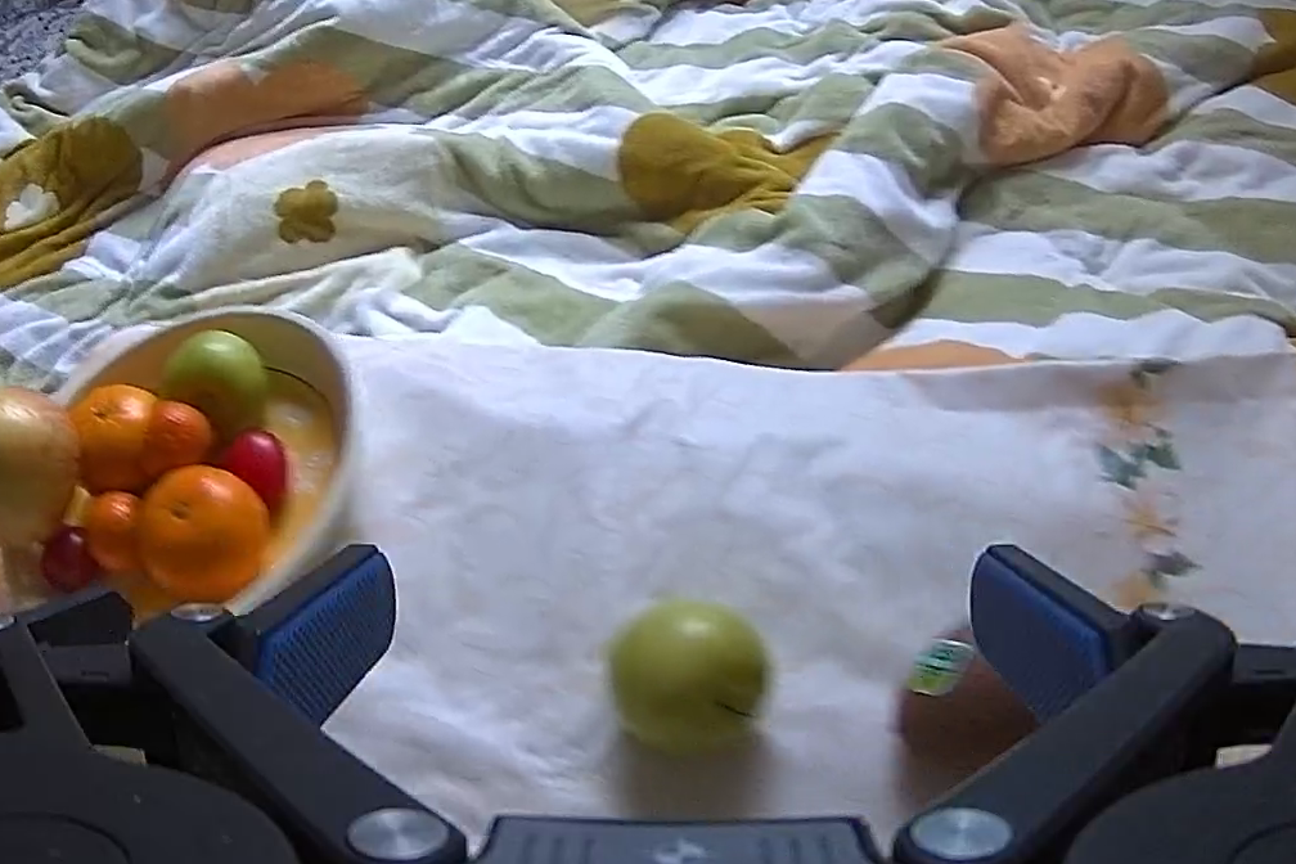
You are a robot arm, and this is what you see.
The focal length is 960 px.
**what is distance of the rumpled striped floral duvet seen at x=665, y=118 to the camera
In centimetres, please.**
~79.8 cm

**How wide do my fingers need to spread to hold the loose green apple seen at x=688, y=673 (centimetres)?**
~5.2 cm

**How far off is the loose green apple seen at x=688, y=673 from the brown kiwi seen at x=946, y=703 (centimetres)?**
~8.1 cm

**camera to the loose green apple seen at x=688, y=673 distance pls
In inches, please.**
~11.1 in

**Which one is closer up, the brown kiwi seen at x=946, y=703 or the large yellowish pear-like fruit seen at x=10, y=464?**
The brown kiwi

